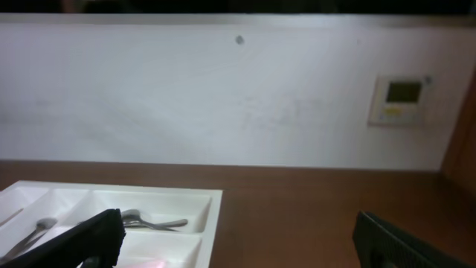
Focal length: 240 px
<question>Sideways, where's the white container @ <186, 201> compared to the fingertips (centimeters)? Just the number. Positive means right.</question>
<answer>-9.8</answer>
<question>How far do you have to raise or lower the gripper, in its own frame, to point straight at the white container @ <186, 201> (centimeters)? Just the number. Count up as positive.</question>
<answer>-24.2</answer>
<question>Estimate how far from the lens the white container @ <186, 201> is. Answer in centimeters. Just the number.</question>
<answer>46.6</answer>
